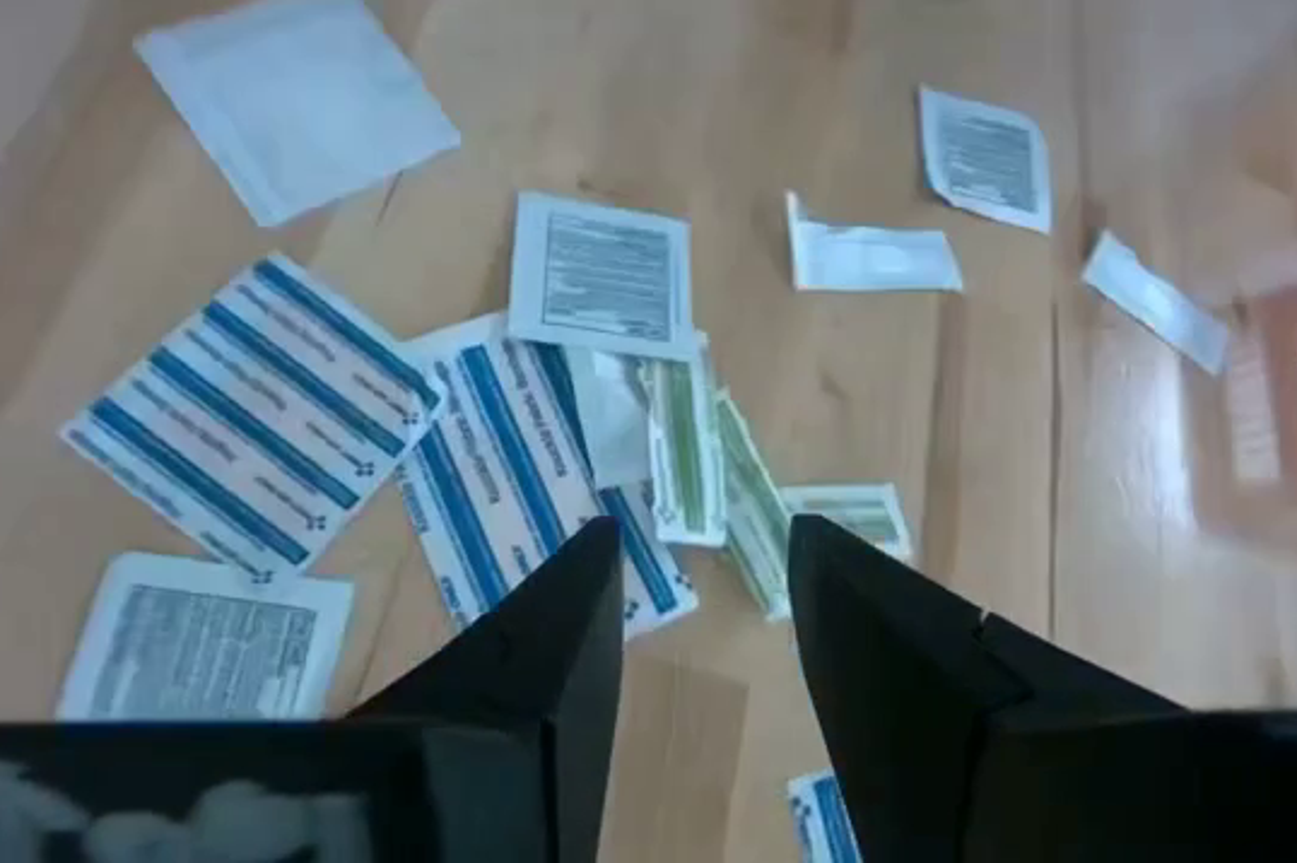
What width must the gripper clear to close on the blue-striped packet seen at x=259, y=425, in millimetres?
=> 59
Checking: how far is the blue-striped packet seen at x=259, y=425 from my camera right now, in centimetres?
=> 18.0
